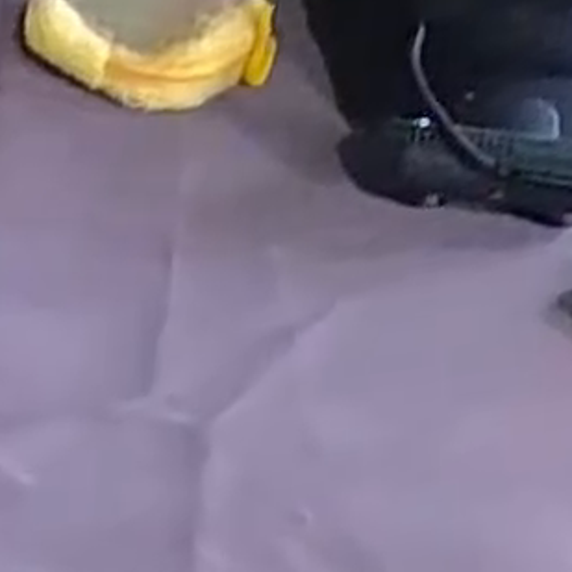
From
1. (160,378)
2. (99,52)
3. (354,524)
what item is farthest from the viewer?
(99,52)

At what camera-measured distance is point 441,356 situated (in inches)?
20.56

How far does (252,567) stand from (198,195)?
0.209 m

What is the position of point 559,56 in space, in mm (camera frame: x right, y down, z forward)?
(121, -101, 619)

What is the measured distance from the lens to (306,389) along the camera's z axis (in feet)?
1.643

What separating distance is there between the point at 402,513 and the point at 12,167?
249mm

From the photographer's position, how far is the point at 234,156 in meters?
0.622

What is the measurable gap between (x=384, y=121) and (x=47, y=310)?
170mm

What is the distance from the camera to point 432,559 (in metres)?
0.446

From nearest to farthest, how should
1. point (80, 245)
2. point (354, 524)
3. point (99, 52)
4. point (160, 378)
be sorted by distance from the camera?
point (354, 524), point (160, 378), point (80, 245), point (99, 52)

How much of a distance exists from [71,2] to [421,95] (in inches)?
7.29

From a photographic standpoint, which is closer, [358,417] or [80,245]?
[358,417]

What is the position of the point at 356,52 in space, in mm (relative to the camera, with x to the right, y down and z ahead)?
(31, -105, 626)

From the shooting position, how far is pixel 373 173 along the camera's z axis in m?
0.596

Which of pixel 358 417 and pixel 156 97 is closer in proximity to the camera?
pixel 358 417

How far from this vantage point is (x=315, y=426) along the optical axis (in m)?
0.487

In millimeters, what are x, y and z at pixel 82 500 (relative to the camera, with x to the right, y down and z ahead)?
(-69, 73, 455)

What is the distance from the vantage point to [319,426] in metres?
0.487

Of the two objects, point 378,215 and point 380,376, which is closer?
point 380,376

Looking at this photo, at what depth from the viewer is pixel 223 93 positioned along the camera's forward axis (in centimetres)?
64.6

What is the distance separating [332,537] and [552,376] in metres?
0.124

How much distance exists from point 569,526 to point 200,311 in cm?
16.2

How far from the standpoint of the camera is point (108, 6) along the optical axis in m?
0.652
